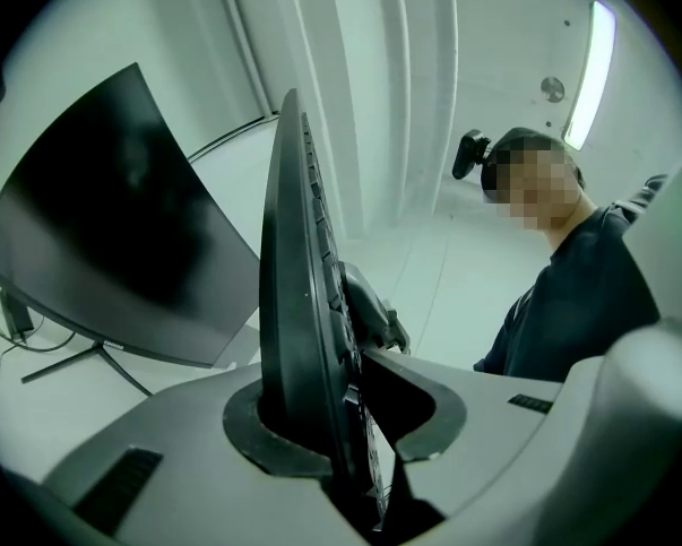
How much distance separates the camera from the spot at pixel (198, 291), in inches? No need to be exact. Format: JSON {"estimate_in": 13}
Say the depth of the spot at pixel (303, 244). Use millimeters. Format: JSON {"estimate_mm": 80}
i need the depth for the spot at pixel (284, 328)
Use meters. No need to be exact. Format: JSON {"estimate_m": 0.07}
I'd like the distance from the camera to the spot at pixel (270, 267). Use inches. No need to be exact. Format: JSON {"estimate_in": 3}
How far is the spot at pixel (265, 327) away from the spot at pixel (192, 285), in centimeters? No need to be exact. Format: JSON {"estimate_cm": 37}
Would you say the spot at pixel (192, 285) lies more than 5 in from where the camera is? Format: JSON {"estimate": true}
